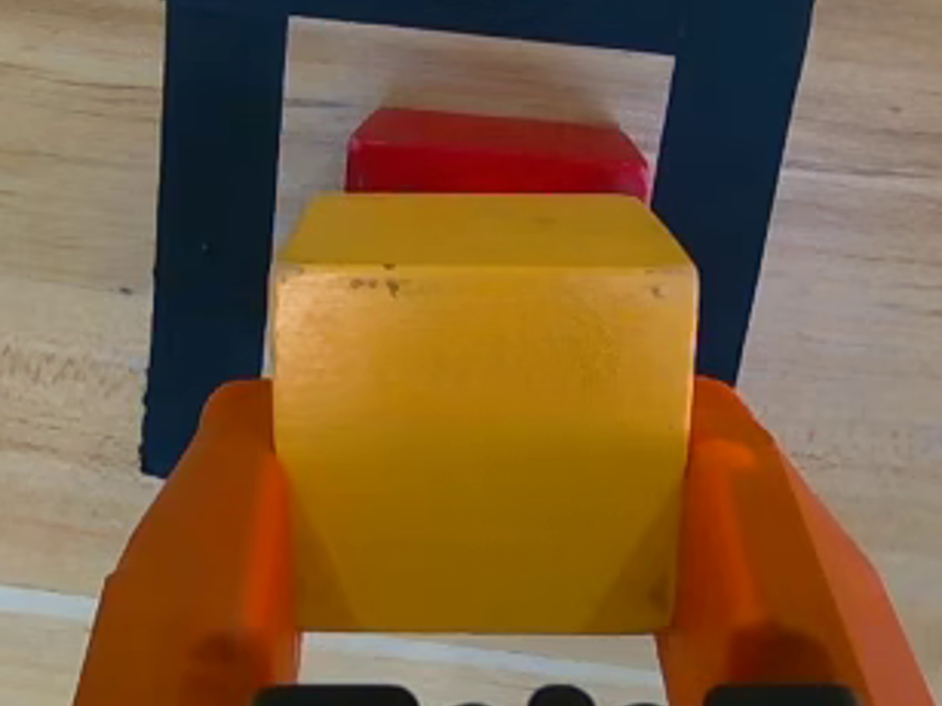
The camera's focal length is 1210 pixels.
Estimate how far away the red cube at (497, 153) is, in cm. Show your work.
True span ≈ 4.3 cm
Opposite edges: (349, 149), (643, 158)
Apparent span = √((643 − 349)² + (158 − 149)²) = 294 px
Distance = focal length × true span / apparent span = 1210 × 4.3 / 294 = 17.7 cm
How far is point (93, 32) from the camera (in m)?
0.195
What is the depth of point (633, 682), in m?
0.223
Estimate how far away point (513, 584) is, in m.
0.127
